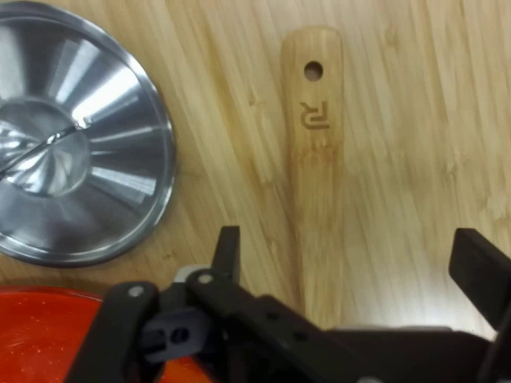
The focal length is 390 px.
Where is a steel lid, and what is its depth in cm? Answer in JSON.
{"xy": [50, 139], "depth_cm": 17.5}
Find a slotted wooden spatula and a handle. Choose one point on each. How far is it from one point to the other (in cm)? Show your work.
Slotted wooden spatula: pixel (318, 181), depth ≈ 17.3 cm
Handle: pixel (319, 223), depth ≈ 17.9 cm
Gap across the image ≈ 1.9 cm
Depth gap = 17.9 - 17.3 = 0.6 cm
Distance = √(gap across the image² + depth gap²) = √(1.9² + 0.6²) = 2.0 cm
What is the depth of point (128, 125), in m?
0.175
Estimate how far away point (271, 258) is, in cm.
19.9
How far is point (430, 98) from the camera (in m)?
0.171
